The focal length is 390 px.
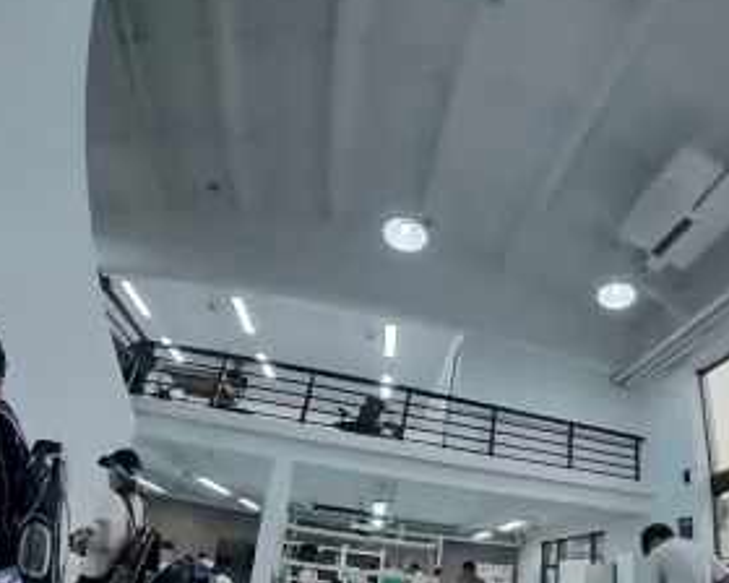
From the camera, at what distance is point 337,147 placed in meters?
5.390

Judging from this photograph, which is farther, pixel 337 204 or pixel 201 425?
pixel 337 204

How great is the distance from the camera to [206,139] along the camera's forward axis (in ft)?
19.127

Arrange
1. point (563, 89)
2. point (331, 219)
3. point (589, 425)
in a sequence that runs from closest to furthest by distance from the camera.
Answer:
1. point (563, 89)
2. point (589, 425)
3. point (331, 219)

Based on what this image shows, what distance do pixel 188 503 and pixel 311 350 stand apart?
4134mm

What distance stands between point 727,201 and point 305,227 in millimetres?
5429

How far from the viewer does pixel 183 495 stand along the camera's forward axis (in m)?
7.847

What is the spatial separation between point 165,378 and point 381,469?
3383mm

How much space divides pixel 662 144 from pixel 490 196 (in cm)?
216.3

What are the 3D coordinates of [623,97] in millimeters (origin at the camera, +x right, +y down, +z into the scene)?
(2392, -2232, 3623)

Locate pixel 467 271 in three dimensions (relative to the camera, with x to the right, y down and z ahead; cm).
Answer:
(148.1, -33.3, 596.0)

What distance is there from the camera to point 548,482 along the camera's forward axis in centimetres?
395.8

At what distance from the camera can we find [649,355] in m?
4.351

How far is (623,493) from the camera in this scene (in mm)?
3754

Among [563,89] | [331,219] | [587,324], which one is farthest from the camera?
[331,219]

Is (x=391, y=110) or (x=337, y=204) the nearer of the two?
(x=391, y=110)

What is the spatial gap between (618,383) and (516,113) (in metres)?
4.033

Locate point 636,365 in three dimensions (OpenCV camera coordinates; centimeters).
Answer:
(372.3, 81.8, 459.4)

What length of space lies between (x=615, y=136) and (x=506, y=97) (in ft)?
4.102

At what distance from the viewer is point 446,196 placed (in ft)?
17.689

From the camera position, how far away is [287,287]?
6006 mm

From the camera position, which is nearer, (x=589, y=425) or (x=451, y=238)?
(x=589, y=425)

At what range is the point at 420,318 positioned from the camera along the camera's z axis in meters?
5.646
